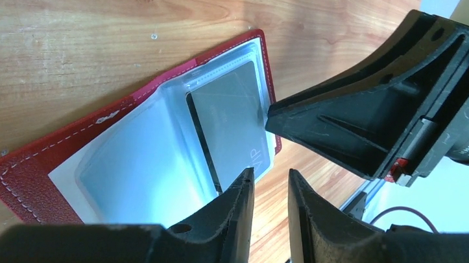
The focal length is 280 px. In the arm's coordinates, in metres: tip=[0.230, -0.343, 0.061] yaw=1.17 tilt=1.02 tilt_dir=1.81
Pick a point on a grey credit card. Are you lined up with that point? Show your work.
Grey credit card: at (226, 112)
Going straight down, the gripper lands at: (216, 154)
Error right in the image ≈ 0.010 m
Error up in the image ≈ 0.024 m
Image right, in the arm's axes = (cos(yaw), sin(yaw)) = (cos(1.17), sin(1.17)) = (0.390, 0.921)
Image up, in the arm's axes = (-sin(yaw), cos(yaw)) = (-0.921, 0.390)
Move = error right * image right + error up * image up = 0.010 * (0.390, 0.921) + 0.024 * (-0.921, 0.390) = (-0.018, 0.019) m
Goal = tip + move = (0.230, -0.343) + (-0.018, 0.019) = (0.212, -0.324) m
Distance to move = sqrt((-0.018)^2 + 0.019^2) = 0.026 m
Lined up (within 0.02 m)? 0.026 >= 0.02, so no
